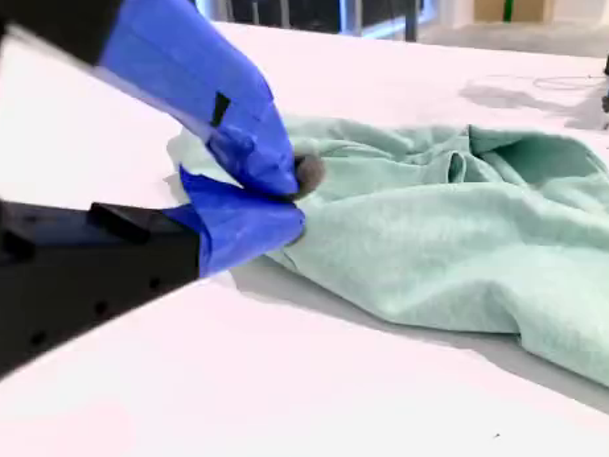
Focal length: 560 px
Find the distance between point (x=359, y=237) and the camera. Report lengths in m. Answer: About 0.194 m
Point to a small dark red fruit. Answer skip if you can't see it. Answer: skip
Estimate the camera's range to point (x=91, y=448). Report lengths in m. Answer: About 0.153 m
